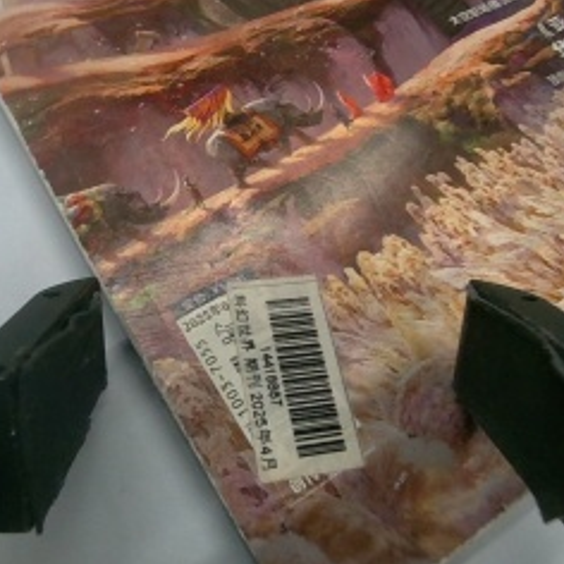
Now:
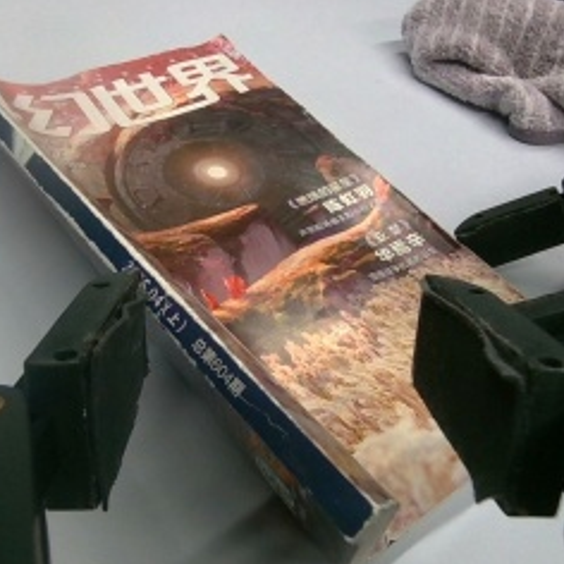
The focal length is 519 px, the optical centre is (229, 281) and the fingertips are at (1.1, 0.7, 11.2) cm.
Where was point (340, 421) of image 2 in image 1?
[540, 259]
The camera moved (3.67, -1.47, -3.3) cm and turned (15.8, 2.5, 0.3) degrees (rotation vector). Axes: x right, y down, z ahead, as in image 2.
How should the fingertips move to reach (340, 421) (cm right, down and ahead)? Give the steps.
Match in image 1: (540, 259)
Lens distortion: small
With the camera's turn undone = (540, 259) rotated by (-15.8, -2.5, -0.3) degrees = (518, 402)
Disparity in x = 518 - 340 = 178 px
Pixels from centre = 518 - 229 = 289 px
Depth = (focal length * move right - pixels from centre * move ahead) / disparity = (519 * 3.67 - 289 * (-3.3)) / 178 = (1904.73 - (-953.7)) / 178 = 2858.43 / 178 = 16.1 cm
Right of the camera = (x - centre x) * depth / focal length = (340 - 229) * 16.1 / 519 = 3.4 cm
Down from the camera = (y - centre y) * depth / focal length = (421 - 281) * 16.1 / 519 = 4.3 cm
From the fingertips = (right, down, depth) - fingertips = (3.4, 4.3, 16.1) - (1.1, 0.7, 11.2) = (2.3, 3.6, 4.9) cm
Between the fingers? no
